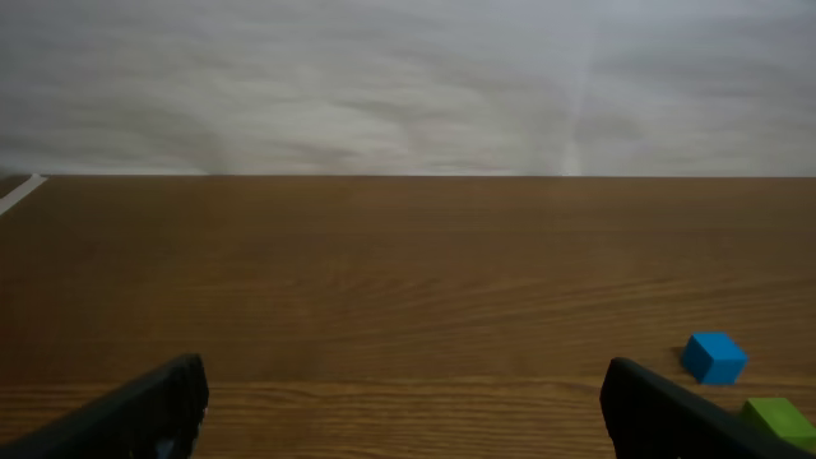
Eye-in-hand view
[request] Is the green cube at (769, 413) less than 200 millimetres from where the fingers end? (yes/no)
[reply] No.
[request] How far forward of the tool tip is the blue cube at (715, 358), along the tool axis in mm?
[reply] 165
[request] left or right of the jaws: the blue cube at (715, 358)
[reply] right
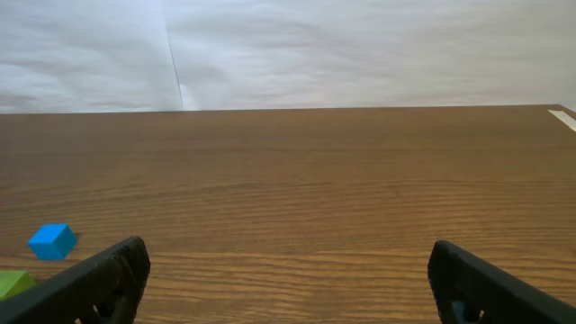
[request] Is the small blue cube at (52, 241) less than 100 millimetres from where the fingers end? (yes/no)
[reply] No.
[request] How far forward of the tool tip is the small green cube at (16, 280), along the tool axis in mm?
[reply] 101
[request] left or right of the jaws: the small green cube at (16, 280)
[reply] left
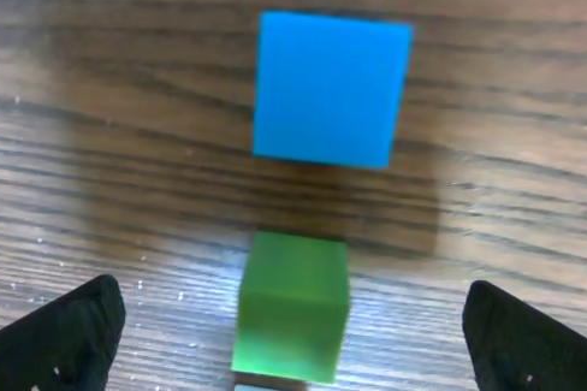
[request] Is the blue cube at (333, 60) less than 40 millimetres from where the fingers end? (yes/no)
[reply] No.
